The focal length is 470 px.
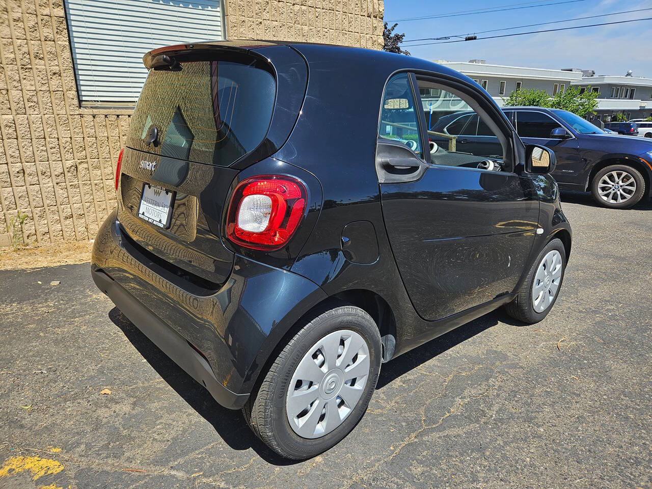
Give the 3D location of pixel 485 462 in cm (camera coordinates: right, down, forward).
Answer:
(76, 104, 224)

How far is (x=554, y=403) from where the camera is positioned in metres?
2.73

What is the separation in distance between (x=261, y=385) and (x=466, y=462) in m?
1.07

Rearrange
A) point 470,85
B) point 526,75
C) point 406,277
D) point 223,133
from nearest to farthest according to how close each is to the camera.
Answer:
point 223,133
point 406,277
point 470,85
point 526,75

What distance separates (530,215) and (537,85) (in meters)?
56.7

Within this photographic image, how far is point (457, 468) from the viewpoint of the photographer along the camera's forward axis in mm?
2199

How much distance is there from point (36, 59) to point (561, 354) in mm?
5540

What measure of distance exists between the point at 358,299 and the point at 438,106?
1475mm

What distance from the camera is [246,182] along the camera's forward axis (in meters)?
1.92

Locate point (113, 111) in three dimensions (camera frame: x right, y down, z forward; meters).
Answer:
(-2.41, -1.51, 5.32)

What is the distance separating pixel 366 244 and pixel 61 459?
1.71 meters

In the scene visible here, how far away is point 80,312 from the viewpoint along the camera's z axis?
362cm

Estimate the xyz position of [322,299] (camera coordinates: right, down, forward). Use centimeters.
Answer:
(-2, 24, 202)

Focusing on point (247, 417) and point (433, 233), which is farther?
point (433, 233)

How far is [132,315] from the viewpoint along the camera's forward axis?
8.05ft

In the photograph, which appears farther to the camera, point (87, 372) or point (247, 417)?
point (87, 372)

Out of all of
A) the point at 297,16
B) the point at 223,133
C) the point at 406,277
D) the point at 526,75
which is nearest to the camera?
the point at 223,133

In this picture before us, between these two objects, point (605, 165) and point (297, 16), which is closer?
point (297, 16)

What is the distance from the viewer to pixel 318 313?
2057mm

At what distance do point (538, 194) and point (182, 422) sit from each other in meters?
2.74

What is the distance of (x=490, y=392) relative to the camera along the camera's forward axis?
2811 millimetres

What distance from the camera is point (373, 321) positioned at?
7.52 feet

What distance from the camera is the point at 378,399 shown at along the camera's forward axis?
2707 millimetres
